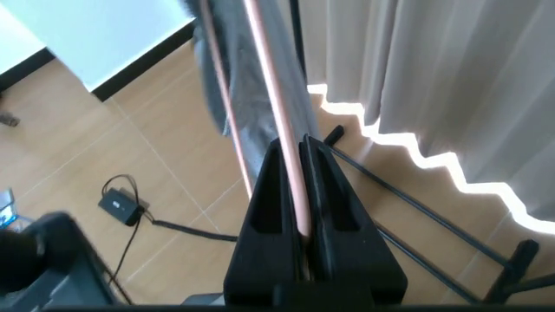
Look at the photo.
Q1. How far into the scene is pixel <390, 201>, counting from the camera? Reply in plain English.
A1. The distance between the camera and pixel <390, 201> comes out to 3.3 ft.

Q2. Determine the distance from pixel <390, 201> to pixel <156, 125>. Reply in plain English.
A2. Going straight from pixel <390, 201> to pixel <156, 125> covers 4.0 ft.

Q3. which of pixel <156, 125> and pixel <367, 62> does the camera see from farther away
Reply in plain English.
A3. Depth comparison of pixel <156, 125> and pixel <367, 62>: the farther is pixel <156, 125>.

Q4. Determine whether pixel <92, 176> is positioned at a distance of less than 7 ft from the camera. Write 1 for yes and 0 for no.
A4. 1

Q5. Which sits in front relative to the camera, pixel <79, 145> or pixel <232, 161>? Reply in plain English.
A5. Between pixel <79, 145> and pixel <232, 161>, the one closer to the camera is pixel <232, 161>.

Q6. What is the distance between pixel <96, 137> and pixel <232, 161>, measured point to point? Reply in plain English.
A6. The distance from pixel <96, 137> to pixel <232, 161> is 2.9 ft.

